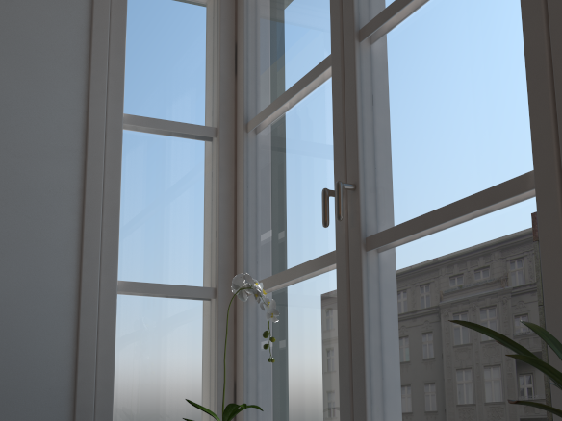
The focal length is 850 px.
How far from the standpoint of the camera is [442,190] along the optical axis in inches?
1075

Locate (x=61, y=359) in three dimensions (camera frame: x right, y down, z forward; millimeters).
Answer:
(-625, 425, 2368)

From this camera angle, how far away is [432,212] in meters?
1.79

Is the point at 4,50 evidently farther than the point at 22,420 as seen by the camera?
Yes

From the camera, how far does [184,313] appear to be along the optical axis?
99.5ft

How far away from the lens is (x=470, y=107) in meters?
26.9

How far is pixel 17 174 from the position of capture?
2444mm

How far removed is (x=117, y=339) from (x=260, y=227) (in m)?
9.22

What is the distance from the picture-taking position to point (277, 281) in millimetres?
2418

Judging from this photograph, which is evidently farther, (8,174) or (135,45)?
(135,45)

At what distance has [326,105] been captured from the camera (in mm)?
27804

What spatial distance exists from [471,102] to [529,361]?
87.5ft

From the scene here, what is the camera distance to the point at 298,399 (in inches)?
1079

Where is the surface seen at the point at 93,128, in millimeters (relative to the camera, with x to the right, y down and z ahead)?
(-570, -251, 2572)

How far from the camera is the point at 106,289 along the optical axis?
8.11 ft

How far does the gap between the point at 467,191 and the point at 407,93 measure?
3604mm

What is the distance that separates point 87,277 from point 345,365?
2.83ft

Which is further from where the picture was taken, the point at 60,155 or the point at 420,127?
the point at 420,127

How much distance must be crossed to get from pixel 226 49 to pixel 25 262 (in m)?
0.99

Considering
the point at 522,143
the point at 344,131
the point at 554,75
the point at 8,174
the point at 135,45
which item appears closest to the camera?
the point at 554,75

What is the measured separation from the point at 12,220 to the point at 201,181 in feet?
94.1

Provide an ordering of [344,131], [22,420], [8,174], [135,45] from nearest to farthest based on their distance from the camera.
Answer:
[344,131] < [22,420] < [8,174] < [135,45]

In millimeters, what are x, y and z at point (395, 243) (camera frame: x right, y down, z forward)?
(2578, 757, 19393)
